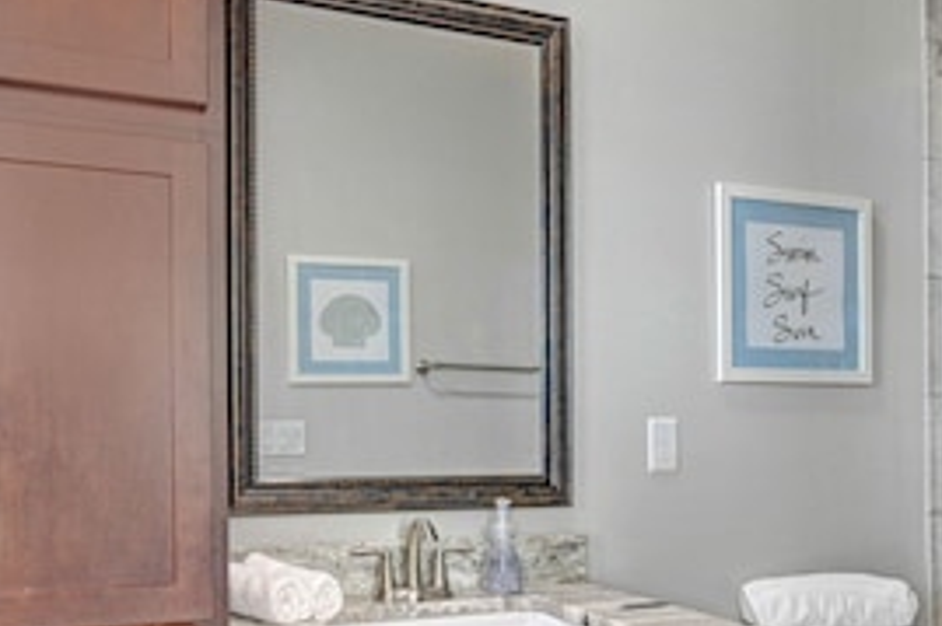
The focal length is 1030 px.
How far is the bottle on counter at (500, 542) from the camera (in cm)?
199.3
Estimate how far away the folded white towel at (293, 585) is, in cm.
170.9
